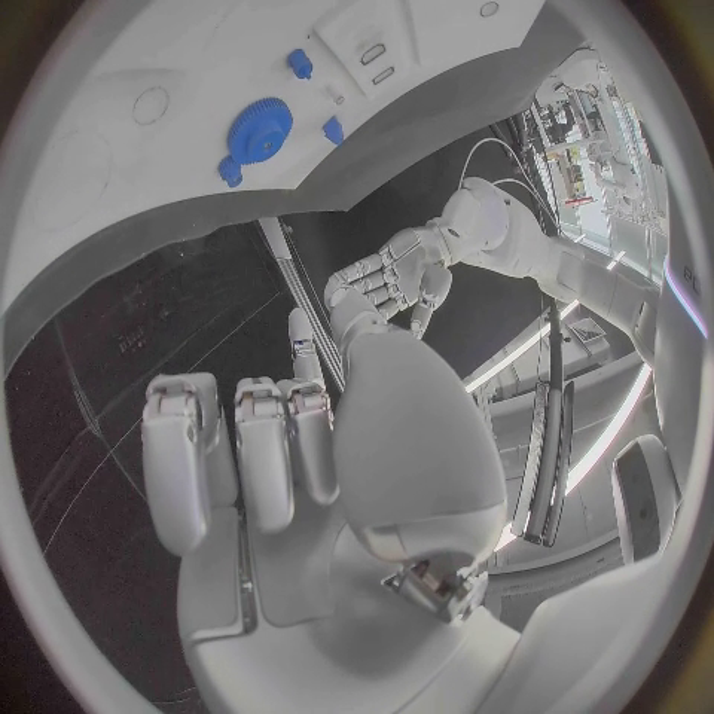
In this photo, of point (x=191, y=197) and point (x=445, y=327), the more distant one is point (x=445, y=327).
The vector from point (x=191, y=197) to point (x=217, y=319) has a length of 528mm.
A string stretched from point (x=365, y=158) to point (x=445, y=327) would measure 906mm.
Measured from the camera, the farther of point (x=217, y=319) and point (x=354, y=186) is point (x=217, y=319).
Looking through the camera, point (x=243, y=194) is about 201mm away.
